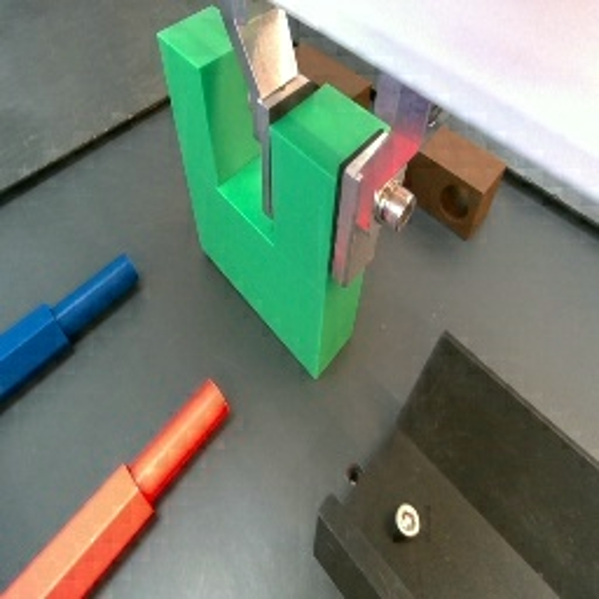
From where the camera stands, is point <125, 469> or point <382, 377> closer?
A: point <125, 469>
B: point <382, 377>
A
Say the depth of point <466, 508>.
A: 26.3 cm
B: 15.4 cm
B
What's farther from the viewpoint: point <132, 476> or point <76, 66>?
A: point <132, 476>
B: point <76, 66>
B
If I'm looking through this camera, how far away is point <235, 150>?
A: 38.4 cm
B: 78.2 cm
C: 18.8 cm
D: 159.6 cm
C
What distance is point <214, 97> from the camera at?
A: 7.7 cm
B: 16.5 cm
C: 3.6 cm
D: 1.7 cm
B
